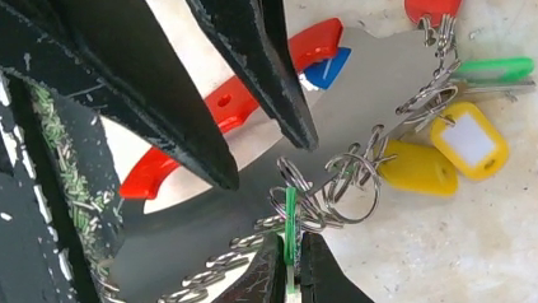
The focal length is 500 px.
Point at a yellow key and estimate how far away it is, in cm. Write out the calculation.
Location: (463, 135)
Opposite edges: (450, 161), (488, 122)
Span in the image = sqrt((488 - 450)**2 + (161 - 122)**2) = 54 px
Real span ~ 2.2 cm
Depth = focal length * real span / span in the image = 500 * 2.2 / 54 = 20.4 cm
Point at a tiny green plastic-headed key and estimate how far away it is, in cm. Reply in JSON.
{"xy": [500, 69], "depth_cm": 21.2}
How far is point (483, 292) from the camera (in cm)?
23.5
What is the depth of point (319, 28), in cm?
20.9
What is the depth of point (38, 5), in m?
0.09
